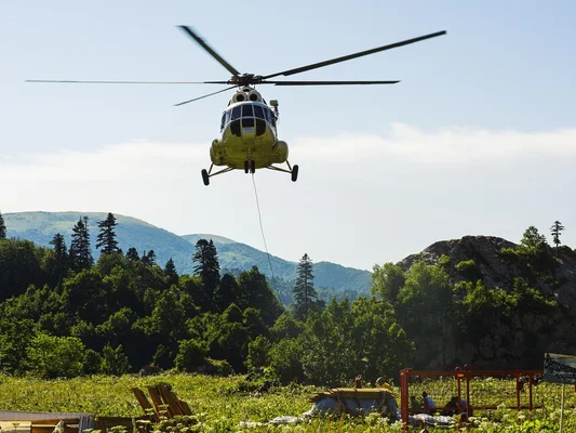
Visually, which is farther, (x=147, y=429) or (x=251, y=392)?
(x=251, y=392)

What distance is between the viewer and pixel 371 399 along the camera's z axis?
70.6 ft

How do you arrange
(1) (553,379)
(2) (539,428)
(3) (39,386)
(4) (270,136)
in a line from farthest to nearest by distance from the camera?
(3) (39,386) > (4) (270,136) > (2) (539,428) > (1) (553,379)

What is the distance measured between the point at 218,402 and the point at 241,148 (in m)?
22.0

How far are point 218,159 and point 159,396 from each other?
30.9 ft

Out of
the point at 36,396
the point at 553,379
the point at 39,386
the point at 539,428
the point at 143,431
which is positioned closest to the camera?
the point at 553,379

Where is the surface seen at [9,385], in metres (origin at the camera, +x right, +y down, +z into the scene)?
(-24.23, 14.70, 71.30)

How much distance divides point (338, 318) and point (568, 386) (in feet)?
149

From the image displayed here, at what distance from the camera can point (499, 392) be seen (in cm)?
3676

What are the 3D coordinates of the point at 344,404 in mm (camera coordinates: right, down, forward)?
(1474, 4917, 21497)

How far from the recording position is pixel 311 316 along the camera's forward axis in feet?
249

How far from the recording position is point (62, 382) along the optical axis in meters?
72.2

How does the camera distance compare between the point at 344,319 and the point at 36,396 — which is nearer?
the point at 36,396

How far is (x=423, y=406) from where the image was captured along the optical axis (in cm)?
2265

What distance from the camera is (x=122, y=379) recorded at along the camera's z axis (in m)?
76.2

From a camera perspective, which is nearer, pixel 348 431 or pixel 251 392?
pixel 348 431

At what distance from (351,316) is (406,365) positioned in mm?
6917

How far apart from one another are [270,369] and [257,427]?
56.7m

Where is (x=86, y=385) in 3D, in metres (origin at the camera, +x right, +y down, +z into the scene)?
(-15.84, 13.33, 64.66)

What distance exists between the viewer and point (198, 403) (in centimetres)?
4217

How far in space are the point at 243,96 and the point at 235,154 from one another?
188 centimetres

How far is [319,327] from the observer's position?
73.7 metres

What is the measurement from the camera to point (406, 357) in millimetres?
70605
